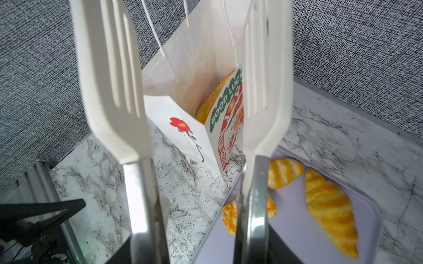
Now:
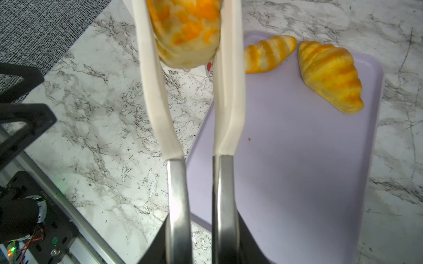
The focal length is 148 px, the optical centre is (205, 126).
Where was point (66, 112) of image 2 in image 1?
[101, 175]
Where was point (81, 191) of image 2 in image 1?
[99, 260]
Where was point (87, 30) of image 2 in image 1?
hidden
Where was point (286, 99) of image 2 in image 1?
[288, 221]
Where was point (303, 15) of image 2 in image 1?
[314, 135]
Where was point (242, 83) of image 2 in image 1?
moved
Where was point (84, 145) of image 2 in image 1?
[109, 213]
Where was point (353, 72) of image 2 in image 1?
[351, 224]
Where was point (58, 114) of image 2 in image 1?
[94, 175]
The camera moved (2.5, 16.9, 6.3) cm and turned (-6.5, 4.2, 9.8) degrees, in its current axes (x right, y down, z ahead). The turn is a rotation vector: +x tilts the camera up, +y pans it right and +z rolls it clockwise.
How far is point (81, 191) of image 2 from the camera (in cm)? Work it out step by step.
Match in image 1: (99, 260)
Lens distortion: small, but non-square pixels can throw off triangulation
Depth: about 29.4 cm
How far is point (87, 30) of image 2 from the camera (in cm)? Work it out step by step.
Match in image 1: hidden, so can't triangulate
Depth: about 43.1 cm
